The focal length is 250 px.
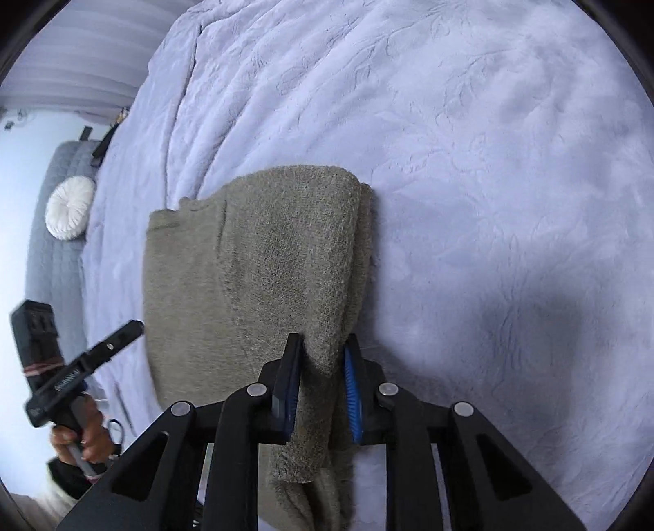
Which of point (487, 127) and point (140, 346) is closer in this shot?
point (487, 127)

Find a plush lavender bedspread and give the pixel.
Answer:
(469, 143)

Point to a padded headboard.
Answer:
[49, 253]

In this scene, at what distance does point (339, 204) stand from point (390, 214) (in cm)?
3.0

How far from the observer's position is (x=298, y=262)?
0.418 feet

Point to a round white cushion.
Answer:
(68, 208)

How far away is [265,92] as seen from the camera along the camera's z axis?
0.606ft

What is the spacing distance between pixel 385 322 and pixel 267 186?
0.335 ft

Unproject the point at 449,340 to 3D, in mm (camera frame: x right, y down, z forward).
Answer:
(64, 31, 112)

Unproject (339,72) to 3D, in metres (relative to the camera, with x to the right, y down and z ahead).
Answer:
(0.014, -0.161, 0.148)

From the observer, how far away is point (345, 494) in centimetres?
13.1

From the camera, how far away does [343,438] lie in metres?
0.129

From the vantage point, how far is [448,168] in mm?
109

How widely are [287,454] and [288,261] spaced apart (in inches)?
4.05

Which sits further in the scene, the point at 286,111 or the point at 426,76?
the point at 286,111

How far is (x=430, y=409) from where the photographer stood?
0.070 m

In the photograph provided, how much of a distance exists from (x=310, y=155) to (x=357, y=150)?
1.36 inches

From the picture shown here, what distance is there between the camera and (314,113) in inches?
6.23

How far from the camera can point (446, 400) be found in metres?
0.110

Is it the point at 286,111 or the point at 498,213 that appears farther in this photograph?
the point at 286,111
